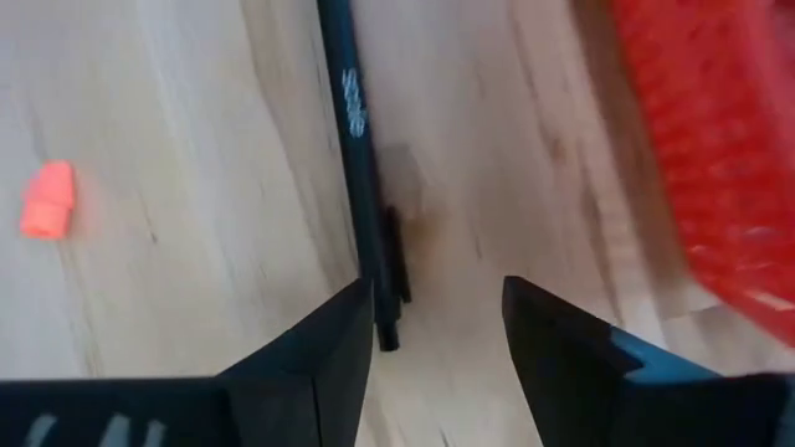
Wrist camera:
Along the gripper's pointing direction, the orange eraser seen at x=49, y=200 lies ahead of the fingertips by 3 centimetres.
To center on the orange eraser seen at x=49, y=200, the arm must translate left.
